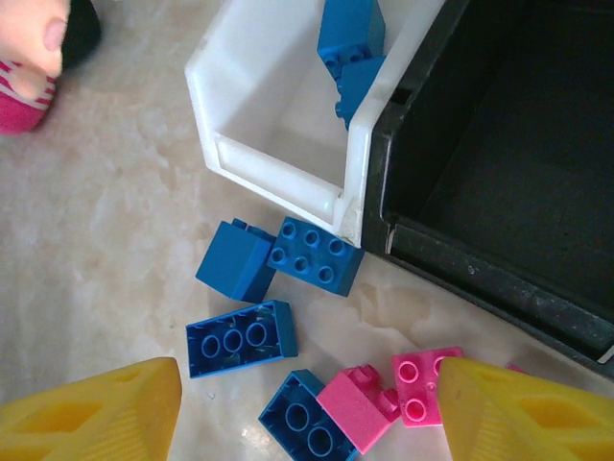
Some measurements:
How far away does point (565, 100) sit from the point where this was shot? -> 19.0 centimetres
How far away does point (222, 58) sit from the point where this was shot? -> 21.1 centimetres
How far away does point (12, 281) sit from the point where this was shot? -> 36.2 centimetres
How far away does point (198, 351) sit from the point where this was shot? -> 22.5 centimetres
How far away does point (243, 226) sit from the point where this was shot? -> 23.0 centimetres
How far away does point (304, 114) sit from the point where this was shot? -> 26.1 centimetres
